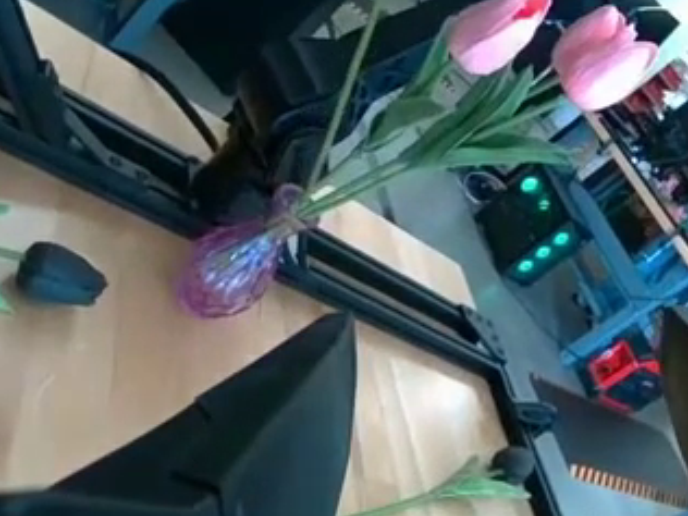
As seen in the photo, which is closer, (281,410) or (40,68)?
(281,410)

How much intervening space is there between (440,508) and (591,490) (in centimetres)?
250.9

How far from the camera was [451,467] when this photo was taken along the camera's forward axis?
62.6 centimetres

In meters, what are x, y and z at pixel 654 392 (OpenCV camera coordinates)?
(1.607, 0.701, 3.510)

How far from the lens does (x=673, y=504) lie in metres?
3.316

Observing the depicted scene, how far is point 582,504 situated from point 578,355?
0.983 meters

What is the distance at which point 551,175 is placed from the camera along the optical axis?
371.6 cm

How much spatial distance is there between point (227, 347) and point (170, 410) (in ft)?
0.258

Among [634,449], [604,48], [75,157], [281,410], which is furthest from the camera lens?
[634,449]

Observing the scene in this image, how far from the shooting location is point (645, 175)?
11.714ft

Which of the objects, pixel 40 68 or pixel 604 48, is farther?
pixel 40 68

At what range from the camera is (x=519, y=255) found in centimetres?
358.9

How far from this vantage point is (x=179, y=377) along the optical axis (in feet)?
1.560

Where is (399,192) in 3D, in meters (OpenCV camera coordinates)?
(0.273, -0.314, 3.350)

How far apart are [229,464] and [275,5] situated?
98.35 inches

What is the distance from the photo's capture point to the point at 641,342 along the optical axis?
133.99 inches

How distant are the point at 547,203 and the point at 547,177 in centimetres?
17.2

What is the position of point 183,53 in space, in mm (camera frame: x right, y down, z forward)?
(-546, -714, 2499)

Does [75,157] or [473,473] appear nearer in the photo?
[75,157]

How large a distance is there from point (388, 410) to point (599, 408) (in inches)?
122.99

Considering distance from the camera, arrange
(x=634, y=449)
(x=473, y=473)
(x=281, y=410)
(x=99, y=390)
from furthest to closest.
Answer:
(x=634, y=449) > (x=473, y=473) > (x=99, y=390) > (x=281, y=410)

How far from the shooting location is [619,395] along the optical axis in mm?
3460

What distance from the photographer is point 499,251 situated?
3.689 metres
